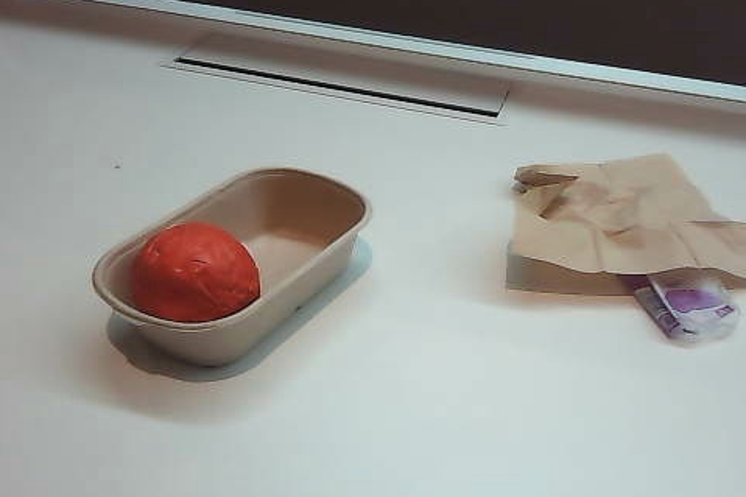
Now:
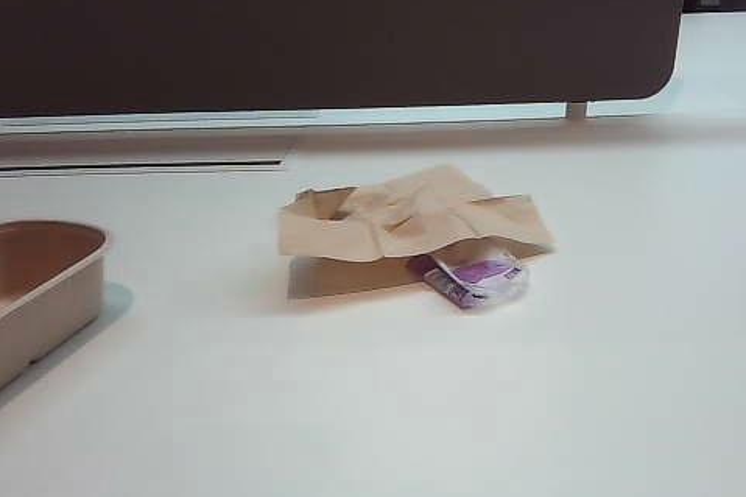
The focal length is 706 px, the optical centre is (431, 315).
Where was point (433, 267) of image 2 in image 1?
[646, 285]
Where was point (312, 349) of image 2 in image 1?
[528, 352]
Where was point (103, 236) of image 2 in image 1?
[363, 205]
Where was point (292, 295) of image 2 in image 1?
[508, 283]
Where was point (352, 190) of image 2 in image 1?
[575, 178]
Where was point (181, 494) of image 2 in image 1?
[422, 475]
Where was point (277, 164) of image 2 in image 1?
[496, 116]
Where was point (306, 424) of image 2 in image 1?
[523, 432]
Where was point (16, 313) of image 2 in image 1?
[299, 278]
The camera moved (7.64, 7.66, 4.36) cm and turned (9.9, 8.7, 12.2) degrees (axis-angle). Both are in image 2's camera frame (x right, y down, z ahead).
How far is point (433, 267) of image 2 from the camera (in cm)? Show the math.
Same point in image 1: (646, 285)
Lens distortion: small
Without the rotation = (646, 285) rotated by (-9.9, -8.7, -12.2) degrees = (536, 373)
Shift in y = 373 - 267 = 106 px
Pixels from centre = 373 - 315 = 58 px
Depth = (focal length * move down - pixels from centre * move ahead) / shift = (706 * 7.66 - 58 * 4.36) / 106 = (5407.96 - 252.88) / 106 = 5155.08 / 106 = 48.6 cm
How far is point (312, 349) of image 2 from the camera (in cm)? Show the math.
Same point in image 1: (528, 352)
Lens distortion: small
Without the rotation = (528, 352) rotated by (-9.9, -8.7, -12.2) degrees = (440, 465)
Shift in x = 440 - 312 = 128 px
Pixels from centre = 440 - 431 = 9 px
Depth = (focal length * move right - pixels from centre * move ahead) / shift = (706 * 7.64 - 9 * 4.36) / 128 = (5393.84 - 39.24) / 128 = 5354.6 / 128 = 41.8 cm
